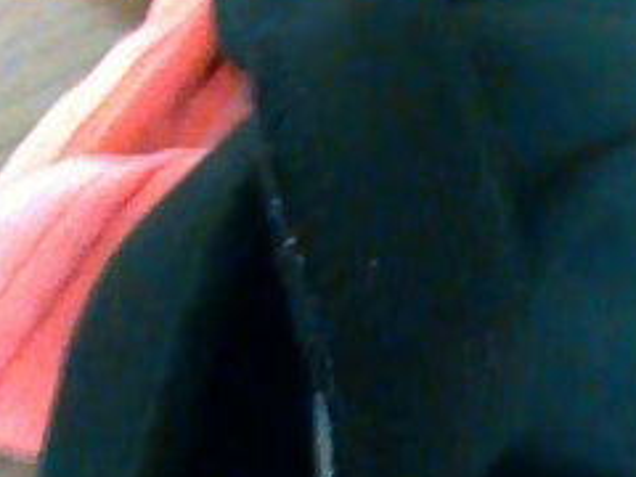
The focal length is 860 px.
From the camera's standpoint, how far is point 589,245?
0.368 ft

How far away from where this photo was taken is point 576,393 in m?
0.106

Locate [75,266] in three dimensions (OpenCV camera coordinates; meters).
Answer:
(-0.033, 0.004, 0.123)

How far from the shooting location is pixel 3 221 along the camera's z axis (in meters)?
0.125

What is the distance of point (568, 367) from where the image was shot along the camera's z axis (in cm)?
10.7

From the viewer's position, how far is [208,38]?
150 mm

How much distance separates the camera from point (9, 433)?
11.7 cm

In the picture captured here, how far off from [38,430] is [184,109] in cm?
5.8

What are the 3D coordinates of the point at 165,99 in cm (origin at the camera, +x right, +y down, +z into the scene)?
(-2.4, -2.2, 14.5)

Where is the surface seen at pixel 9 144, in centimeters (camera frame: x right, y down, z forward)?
(-5.0, -1.5, 14.7)

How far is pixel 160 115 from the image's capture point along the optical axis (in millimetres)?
144

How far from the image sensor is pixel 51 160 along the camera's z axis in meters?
0.135

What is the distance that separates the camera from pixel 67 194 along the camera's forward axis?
0.412ft
